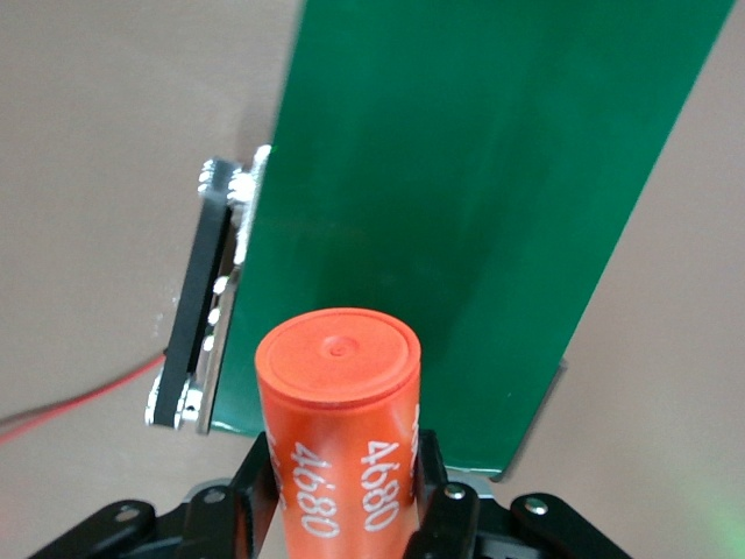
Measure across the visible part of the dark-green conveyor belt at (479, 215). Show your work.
Real size ≈ 14.6 cm
Endpoints: (266, 169), (614, 245)
Size in the image = √((614 − 266)² + (245 − 169)²) = 356 px
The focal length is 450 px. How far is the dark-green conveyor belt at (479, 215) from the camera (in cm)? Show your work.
Distance = focal length × real size ÷ size in the image = 450 × 14.6 ÷ 356 = 18.5 cm
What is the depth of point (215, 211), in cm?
19.7
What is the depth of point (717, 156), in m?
0.255
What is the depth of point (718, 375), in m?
0.311
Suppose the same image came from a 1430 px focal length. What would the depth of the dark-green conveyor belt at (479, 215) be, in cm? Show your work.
Distance = focal length × real size ÷ size in the image = 1430 × 14.6 ÷ 356 = 58.6 cm
